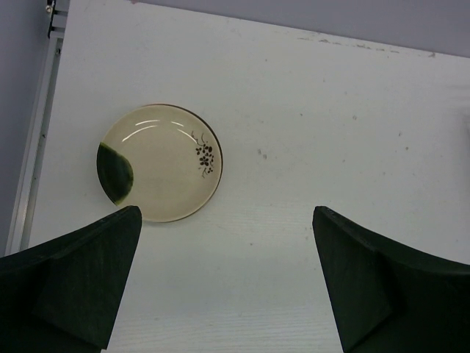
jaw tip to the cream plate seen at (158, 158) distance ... 24.9 cm
